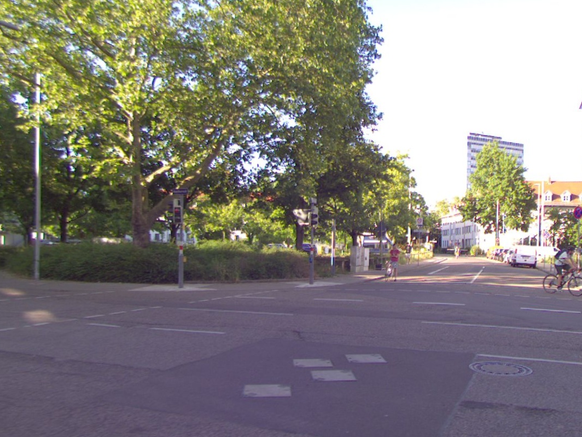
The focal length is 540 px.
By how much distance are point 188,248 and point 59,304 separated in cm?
982

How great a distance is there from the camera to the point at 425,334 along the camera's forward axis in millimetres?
8785

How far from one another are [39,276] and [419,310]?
1746cm

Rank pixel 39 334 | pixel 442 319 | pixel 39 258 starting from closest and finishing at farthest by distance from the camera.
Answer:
pixel 39 334, pixel 442 319, pixel 39 258

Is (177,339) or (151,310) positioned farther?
(151,310)

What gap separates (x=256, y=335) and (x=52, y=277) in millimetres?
16931

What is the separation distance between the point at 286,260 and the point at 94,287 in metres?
7.84

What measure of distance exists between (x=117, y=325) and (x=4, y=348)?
2.34m

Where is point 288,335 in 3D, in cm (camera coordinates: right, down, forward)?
(-3, 185, 889)

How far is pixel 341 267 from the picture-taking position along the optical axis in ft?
100

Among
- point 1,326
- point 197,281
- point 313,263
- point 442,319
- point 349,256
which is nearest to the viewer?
point 1,326

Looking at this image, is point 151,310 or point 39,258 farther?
point 39,258

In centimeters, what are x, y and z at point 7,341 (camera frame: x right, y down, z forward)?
(-411, 175, 831)

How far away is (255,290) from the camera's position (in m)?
18.6

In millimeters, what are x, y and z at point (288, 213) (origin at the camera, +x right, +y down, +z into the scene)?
(-90, -238, 33028)

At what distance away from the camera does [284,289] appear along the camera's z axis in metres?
19.4

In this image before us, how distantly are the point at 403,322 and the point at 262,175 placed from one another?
2379 centimetres

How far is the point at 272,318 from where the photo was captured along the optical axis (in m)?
10.7

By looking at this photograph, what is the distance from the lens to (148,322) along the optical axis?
1052 centimetres

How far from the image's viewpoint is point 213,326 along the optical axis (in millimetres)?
9891

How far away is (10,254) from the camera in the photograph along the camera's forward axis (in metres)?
29.9

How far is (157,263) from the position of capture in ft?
70.6
